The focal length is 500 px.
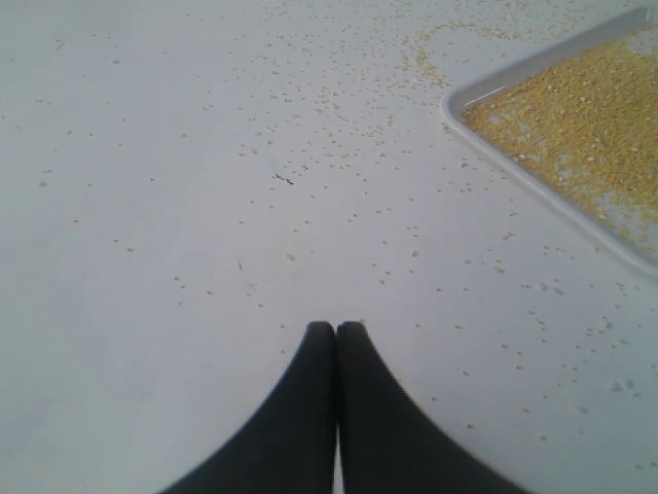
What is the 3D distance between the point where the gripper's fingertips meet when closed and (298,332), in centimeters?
13.2

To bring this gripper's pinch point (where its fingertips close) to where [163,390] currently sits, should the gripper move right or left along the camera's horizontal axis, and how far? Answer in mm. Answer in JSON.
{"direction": "left", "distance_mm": 76}

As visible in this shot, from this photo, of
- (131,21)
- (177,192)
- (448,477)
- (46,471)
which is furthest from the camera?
(131,21)

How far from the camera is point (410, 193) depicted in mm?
309

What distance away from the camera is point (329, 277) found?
10.64 inches

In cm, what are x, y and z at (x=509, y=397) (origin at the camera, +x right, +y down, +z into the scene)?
(8.1, 7.7, 22.8)

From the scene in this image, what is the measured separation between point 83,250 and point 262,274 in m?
0.10

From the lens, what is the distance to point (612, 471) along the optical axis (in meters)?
0.21

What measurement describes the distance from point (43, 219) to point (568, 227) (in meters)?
0.30

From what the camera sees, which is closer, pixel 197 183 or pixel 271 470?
pixel 271 470

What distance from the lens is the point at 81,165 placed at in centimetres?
32.9

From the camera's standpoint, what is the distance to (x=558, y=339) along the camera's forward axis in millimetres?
246

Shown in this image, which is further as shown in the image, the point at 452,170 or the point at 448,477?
the point at 452,170

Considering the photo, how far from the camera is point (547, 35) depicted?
42.5 centimetres

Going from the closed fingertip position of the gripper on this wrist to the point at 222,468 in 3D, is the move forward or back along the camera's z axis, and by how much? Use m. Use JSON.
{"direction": "back", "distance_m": 0.056}

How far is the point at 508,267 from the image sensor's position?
0.27 m

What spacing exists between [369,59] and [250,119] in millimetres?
117

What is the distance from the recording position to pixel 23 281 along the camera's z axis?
27.1 cm

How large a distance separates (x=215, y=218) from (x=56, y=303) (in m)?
0.09

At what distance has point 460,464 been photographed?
65mm

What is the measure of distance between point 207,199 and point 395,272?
12.3 cm

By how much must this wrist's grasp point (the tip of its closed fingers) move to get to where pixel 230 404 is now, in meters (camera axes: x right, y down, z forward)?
(-0.045, 0.049, 0.107)

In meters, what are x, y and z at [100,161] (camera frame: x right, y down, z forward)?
(-0.148, -0.041, 0.332)

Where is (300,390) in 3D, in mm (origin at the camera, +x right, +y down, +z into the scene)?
(-5, 28, 85)

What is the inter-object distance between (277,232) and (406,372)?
10.7 cm

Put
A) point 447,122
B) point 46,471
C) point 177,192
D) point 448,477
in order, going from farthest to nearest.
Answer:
point 447,122 > point 177,192 > point 46,471 > point 448,477
